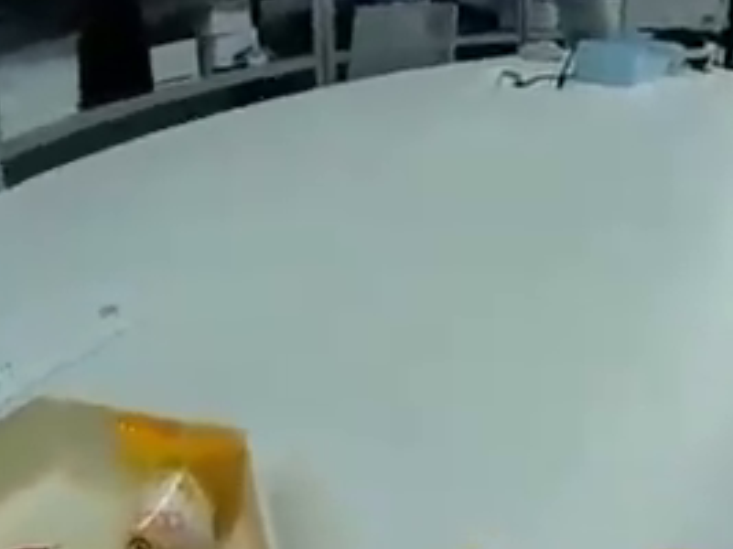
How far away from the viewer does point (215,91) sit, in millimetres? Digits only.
2601

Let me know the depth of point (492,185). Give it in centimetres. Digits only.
48.4

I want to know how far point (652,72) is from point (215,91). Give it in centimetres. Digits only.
208.2

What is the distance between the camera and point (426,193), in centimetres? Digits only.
47.8

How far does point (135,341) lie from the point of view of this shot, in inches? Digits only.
12.6

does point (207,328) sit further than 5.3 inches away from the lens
yes

